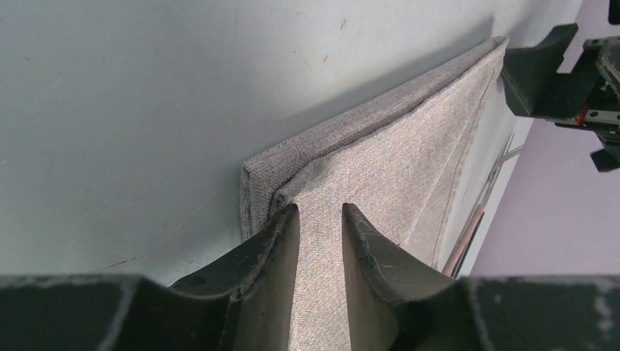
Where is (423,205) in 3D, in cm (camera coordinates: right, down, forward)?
(8.9, 2.3, 28.5)

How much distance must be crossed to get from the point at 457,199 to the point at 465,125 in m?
0.132

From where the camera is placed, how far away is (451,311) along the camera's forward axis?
0.037m

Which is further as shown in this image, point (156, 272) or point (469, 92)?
point (469, 92)

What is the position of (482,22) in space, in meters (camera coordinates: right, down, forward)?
(0.122, -0.108, 0.253)

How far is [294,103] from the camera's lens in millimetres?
133

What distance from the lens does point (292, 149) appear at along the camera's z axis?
13.7 centimetres

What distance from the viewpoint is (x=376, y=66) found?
0.546 ft

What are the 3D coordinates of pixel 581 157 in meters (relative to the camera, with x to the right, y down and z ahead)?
(0.481, -0.033, 0.634)

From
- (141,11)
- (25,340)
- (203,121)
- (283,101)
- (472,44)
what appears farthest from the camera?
(472,44)

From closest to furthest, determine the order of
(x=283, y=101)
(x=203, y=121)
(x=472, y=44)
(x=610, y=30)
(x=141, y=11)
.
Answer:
1. (x=141, y=11)
2. (x=203, y=121)
3. (x=283, y=101)
4. (x=472, y=44)
5. (x=610, y=30)

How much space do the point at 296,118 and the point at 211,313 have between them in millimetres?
99

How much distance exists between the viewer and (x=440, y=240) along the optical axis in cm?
38.8

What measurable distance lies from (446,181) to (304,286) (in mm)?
190

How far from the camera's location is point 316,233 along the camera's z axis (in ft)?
0.565

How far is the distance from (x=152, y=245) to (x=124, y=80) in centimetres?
4.9

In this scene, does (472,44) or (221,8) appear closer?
(221,8)

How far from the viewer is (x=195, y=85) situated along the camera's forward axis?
9.9cm

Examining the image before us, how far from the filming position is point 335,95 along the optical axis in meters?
0.150

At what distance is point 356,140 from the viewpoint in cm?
16.8

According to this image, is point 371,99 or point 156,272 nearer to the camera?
point 156,272

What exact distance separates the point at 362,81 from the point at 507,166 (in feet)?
1.705
